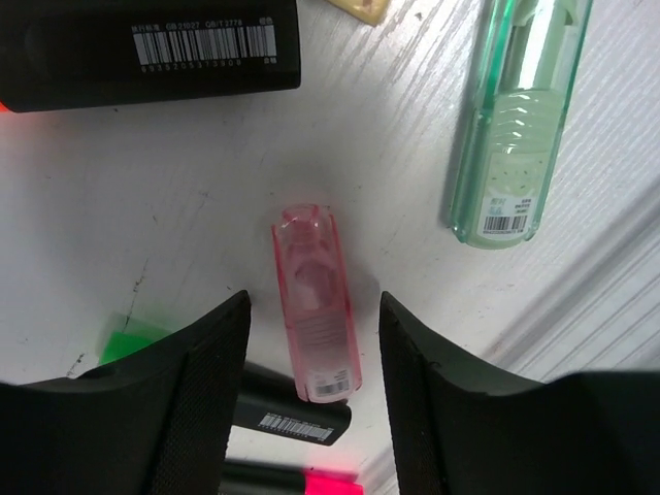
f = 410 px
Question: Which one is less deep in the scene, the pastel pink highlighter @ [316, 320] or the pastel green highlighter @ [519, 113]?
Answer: The pastel green highlighter

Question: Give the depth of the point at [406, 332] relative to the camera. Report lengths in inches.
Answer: 4.0 in

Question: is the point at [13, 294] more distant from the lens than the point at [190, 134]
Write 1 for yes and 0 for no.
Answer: 1

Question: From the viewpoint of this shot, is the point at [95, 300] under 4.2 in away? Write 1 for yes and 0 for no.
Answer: 0

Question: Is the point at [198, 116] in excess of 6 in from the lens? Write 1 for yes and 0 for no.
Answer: 0

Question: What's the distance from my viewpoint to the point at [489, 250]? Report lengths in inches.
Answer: 5.2 in

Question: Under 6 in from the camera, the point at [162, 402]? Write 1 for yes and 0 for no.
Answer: 1

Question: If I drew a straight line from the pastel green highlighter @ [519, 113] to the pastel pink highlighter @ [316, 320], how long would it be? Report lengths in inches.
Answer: 3.5 in

